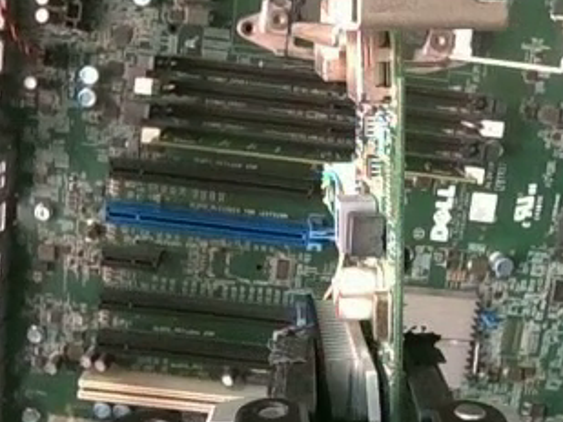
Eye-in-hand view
Say the depth of pixel (230,113). (in inches) -> approximately 12.2 inches
the depth at pixel (179,8) (inches)? -> approximately 12.0 inches
camera to pixel (102,253) distance pls
(in inches) -> approximately 13.0 inches
Distance of pixel (137,226) from camera < 6.4 inches? -> nope
How far away from the viewer does pixel (246,304) sit (inches)? -> approximately 13.2 inches
